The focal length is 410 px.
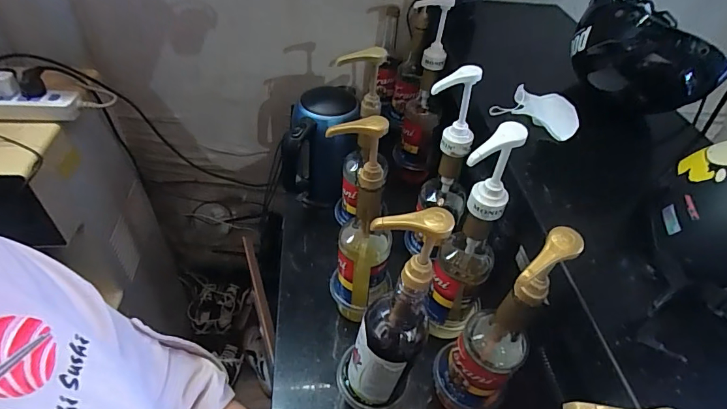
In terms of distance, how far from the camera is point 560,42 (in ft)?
3.311

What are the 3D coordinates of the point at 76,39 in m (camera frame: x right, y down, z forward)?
(-0.671, -0.386, 0.958)

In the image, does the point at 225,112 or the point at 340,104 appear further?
the point at 225,112

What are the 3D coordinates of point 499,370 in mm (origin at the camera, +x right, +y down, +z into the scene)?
(162, 197, 486)

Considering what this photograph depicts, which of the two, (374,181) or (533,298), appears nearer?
(533,298)

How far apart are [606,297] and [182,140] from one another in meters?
1.122

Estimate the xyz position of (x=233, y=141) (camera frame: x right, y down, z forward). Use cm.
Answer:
(-38.5, -18.7, 121.5)

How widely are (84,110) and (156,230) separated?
55.0 centimetres

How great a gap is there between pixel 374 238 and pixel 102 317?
1.281 feet

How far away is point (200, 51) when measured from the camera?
1017 mm

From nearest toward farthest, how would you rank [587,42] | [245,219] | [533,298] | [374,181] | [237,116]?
[533,298], [374,181], [587,42], [237,116], [245,219]

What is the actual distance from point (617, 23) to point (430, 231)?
17.13 inches

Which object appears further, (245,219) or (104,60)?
(245,219)

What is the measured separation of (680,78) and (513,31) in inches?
21.07

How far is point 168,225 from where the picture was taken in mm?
1334

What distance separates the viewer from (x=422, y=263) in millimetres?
397

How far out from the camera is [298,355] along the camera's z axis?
653 millimetres

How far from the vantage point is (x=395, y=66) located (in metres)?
0.989

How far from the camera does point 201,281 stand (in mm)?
1571

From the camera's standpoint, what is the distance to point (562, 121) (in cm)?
60.8

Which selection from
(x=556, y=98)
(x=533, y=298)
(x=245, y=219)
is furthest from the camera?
(x=245, y=219)

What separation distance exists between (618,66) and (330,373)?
2.000ft

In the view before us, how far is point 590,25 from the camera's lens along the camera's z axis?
0.607 meters
